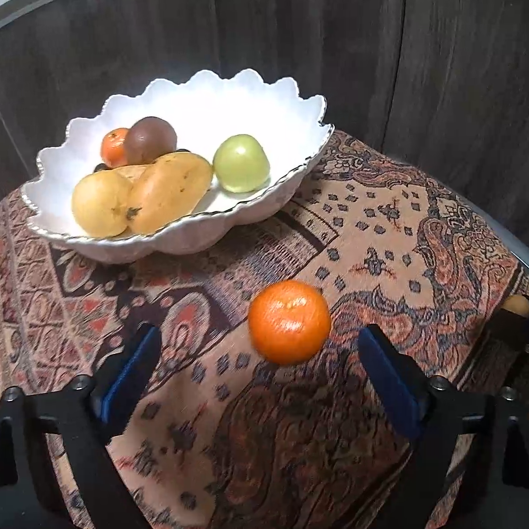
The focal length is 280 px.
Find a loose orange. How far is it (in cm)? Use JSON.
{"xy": [288, 321], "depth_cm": 13.2}
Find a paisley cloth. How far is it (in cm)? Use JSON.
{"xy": [396, 233], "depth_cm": 20.0}
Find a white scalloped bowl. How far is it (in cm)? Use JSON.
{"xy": [297, 104], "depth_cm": 24.0}
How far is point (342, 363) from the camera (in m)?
0.146
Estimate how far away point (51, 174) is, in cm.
20.6
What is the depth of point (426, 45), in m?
0.208
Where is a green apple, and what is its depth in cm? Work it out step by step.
Location: (241, 163)
Edge pixels: (215, 176), (266, 155)
Size in the image = sqrt((266 - 215)^2 + (176 - 155)^2) = 55 px
Actual size: about 4.3 cm
Distance from the camera = focal length * actual size / size in the image = 280 * 4.3 / 55 = 21.9 cm
